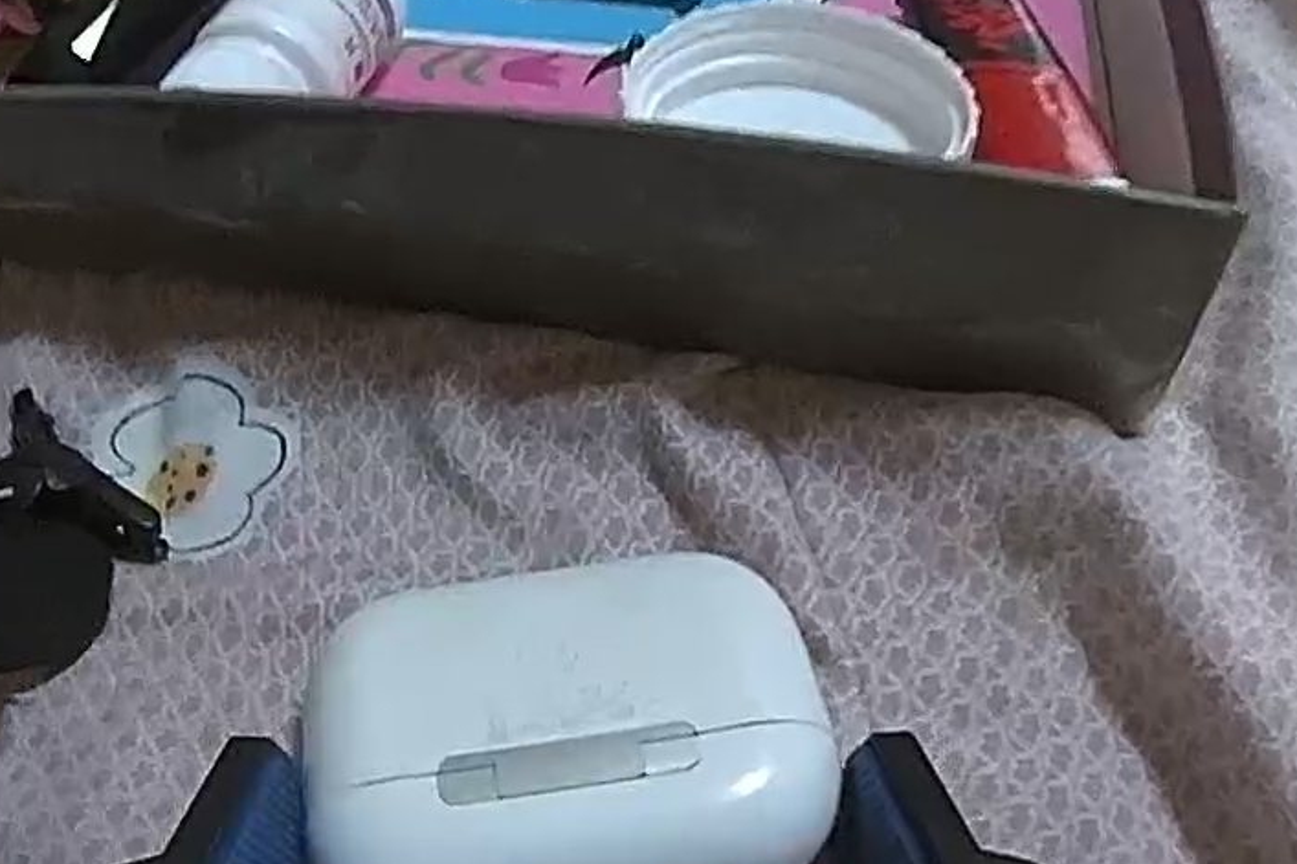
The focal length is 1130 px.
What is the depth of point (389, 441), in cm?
15.8
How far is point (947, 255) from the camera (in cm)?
12.9
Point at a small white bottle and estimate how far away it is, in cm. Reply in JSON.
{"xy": [320, 15], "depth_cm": 16.2}
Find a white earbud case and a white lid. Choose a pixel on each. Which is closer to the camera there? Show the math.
White earbud case: pixel (554, 753), depth ≈ 11.3 cm
White lid: pixel (809, 74), depth ≈ 16.1 cm
Comparison: 11.3 < 16.1
Closer to the camera: white earbud case
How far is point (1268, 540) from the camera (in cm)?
12.5
